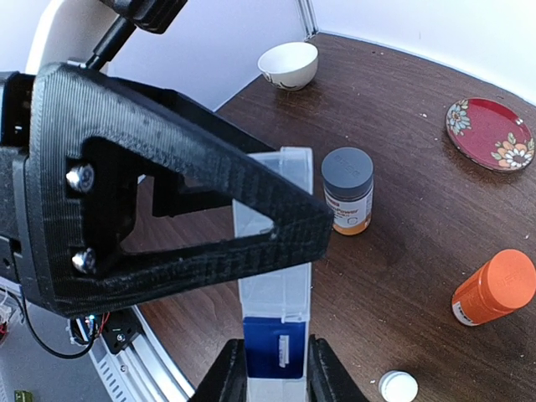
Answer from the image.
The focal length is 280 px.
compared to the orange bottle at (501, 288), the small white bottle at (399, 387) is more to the left in this shot.
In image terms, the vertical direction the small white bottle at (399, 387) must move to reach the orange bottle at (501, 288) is up.
